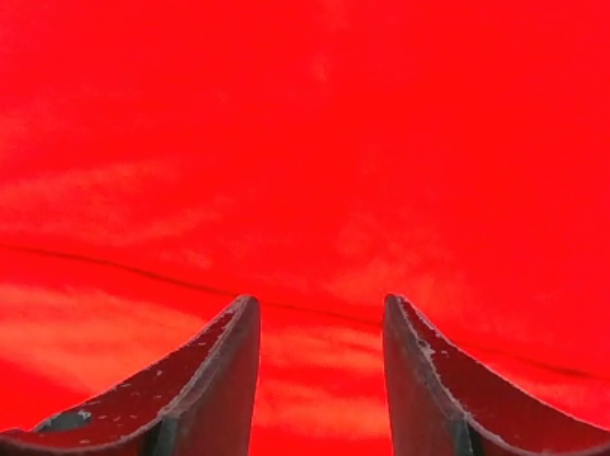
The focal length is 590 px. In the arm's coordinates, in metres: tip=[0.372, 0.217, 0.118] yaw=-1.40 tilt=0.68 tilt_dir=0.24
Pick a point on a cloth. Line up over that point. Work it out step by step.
Cloth: pixel (335, 53)
Where the gripper would land: (335, 225)
Error right in the picture ~ 0.000 m
Error up in the picture ~ 0.069 m
Picture right, in the arm's axes = (cos(yaw), sin(yaw)) = (cos(-1.40), sin(-1.40)) = (0.170, -0.985)
Picture up, in the arm's axes = (-sin(yaw), cos(yaw)) = (0.985, 0.170)
Move = error right * picture right + error up * picture up = 0.000 * (0.170, -0.985) + 0.069 * (0.985, 0.170) = (0.068, 0.012) m
Target = tip + move = (0.372, 0.217) + (0.068, 0.012) = (0.440, 0.229) m
Length of the move = sqrt(0.068**2 + 0.012**2) = 0.069 m
Lined up before the move (within 0.02 m)? 0.069 >= 0.02, so no
